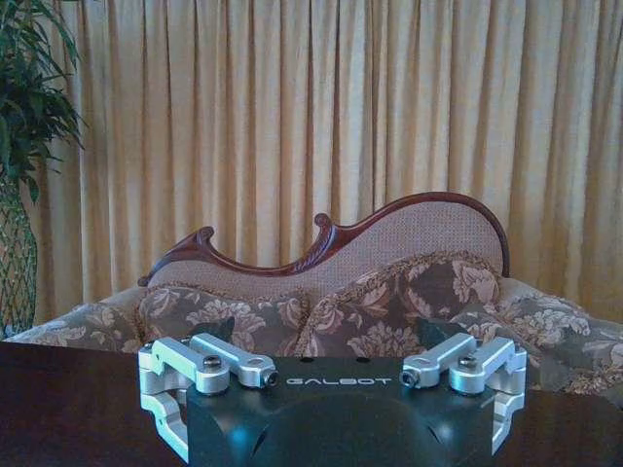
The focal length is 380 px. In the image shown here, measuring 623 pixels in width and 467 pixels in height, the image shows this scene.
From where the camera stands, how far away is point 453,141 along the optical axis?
7.059 feet

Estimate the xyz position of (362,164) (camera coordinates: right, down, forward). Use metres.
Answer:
(0.315, -0.403, 2.170)

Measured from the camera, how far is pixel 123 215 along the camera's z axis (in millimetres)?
2460

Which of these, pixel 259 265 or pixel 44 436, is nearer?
pixel 44 436

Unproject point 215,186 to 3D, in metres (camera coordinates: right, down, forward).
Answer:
(-0.557, -0.300, 2.319)

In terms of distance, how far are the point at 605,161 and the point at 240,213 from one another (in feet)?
6.813

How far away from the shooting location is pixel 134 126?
2.385 metres

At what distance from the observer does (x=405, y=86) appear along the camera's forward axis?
7.083ft

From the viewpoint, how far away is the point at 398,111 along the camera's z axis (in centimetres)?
217.4

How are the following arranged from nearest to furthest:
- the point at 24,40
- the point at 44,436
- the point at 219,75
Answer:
the point at 44,436 < the point at 24,40 < the point at 219,75

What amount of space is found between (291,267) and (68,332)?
3.002 ft

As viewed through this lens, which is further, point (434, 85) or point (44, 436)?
point (434, 85)

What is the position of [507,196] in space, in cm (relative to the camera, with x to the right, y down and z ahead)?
(111.9, -22.1, 211.5)

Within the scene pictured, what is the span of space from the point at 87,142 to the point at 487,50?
8.112 feet

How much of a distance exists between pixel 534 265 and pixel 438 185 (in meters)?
0.713

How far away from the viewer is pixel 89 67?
2373mm

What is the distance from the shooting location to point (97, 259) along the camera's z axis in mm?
2515

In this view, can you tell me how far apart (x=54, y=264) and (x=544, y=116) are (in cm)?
315.1

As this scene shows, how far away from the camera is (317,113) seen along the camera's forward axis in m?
2.196

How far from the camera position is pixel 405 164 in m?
2.228

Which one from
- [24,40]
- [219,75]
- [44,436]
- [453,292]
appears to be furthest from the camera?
[219,75]

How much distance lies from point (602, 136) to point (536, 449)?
2.257 m
